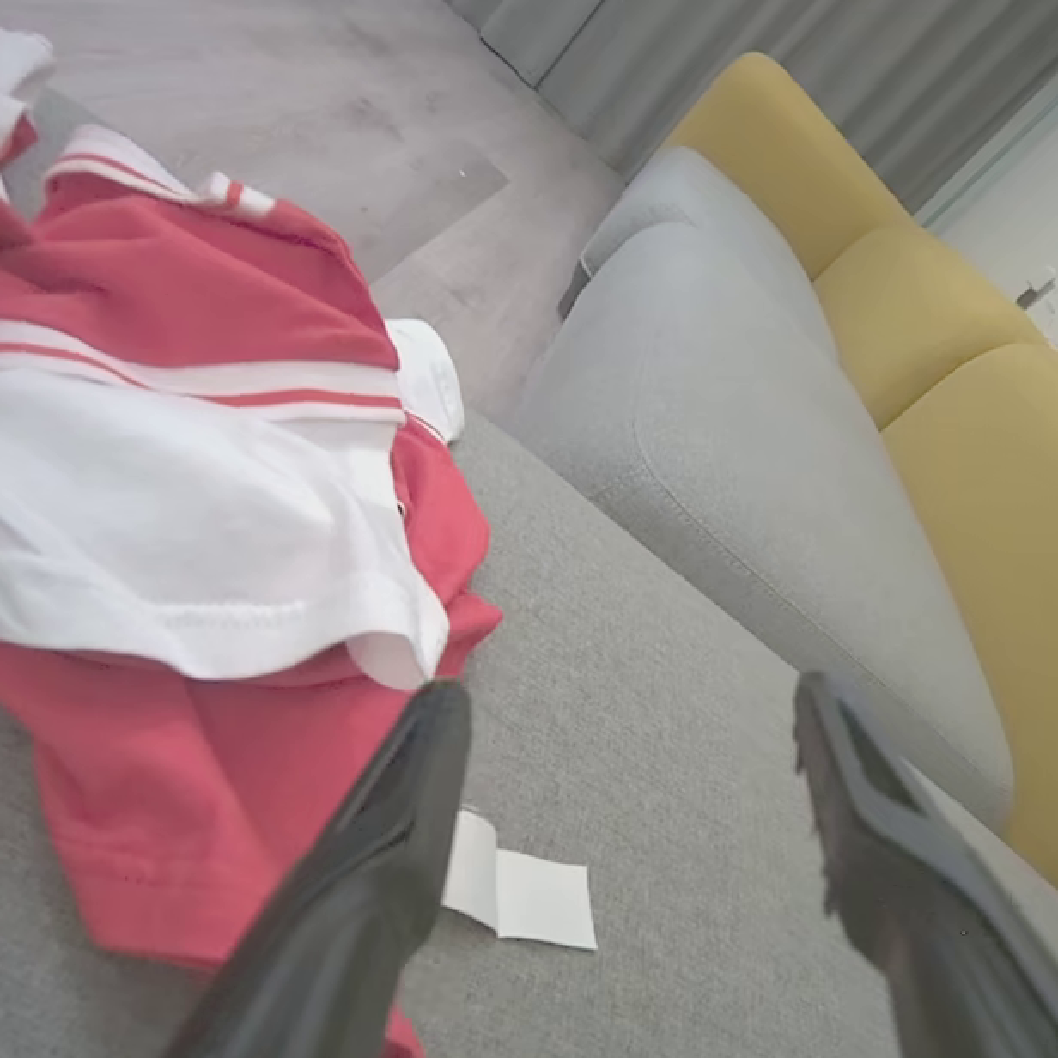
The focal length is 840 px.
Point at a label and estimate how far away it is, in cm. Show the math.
Position in the image: (519, 892)
Edge pixels: (500, 936), (538, 859)
Size in the image = sqrt((538 - 500)^2 + (936 - 859)^2) = 86 px
Actual size: about 2.5 cm
Depth = focal length * actual size / size in the image = 840 * 2.5 / 86 = 24.4 cm
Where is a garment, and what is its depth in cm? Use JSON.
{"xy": [93, 440], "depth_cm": 16.6}
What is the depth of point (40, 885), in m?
0.159
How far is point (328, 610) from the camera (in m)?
0.181
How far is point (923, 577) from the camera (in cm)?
96.1
